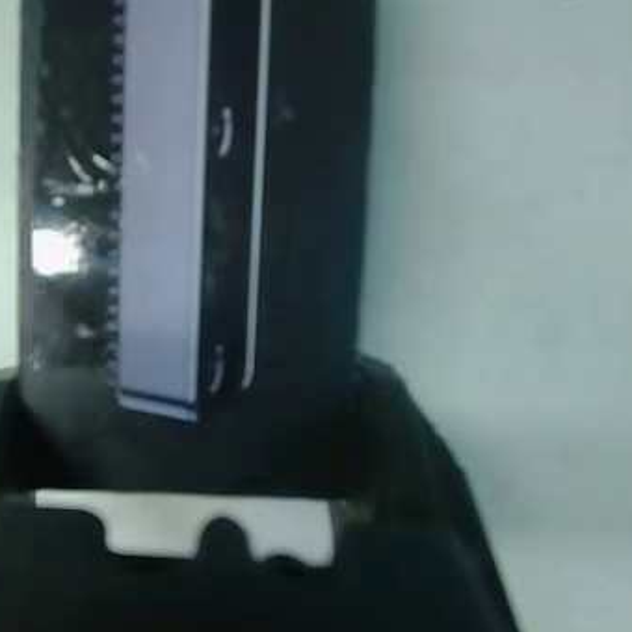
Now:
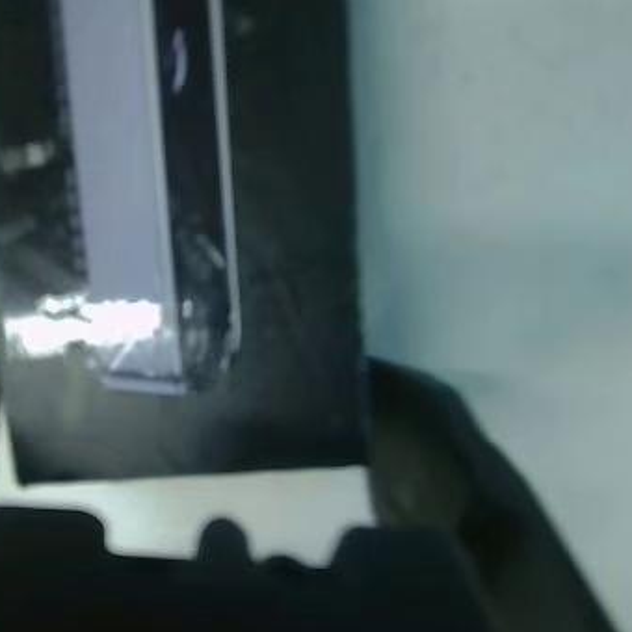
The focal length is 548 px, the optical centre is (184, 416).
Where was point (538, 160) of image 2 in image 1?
[492, 240]
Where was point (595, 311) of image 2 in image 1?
[549, 365]
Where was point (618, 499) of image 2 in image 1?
[586, 540]
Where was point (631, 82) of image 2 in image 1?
[561, 185]
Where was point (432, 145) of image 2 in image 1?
[408, 224]
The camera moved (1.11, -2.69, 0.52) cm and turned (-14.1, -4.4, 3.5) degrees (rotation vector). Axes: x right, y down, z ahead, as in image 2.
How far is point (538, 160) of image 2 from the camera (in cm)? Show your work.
Same point in image 1: (492, 240)
Lens distortion: small
Without the rotation = (492, 240) rotated by (14.1, 4.4, -3.5) degrees = (578, 36)
Shift in y = 36 - 160 = -124 px
Pixels from centre = 36 - 416 = -380 px
Depth = (focal length · move down - pixels from centre · move ahead) / shift = (548 · (-2.69) - (-380) · 0.52) / (-124) = (-1474.12 - (-197.6)) / (-124) = -1276.52 / (-124) = 10.3 cm
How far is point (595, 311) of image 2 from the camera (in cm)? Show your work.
Same point in image 1: (549, 365)
Lens distortion: small
Without the rotation = (549, 365) rotated by (14.1, 4.4, -3.5) degrees = (631, 188)
Shift in y = 188 - 311 = -123 px
Pixels from centre = 188 - 416 = -228 px
Depth = (focal length · move down - pixels from centre · move ahead) / shift = (548 · (-2.69) - (-228) · 0.52) / (-123) = (-1474.12 - (-118.56)) / (-123) = -1355.56 / (-123) = 11.0 cm
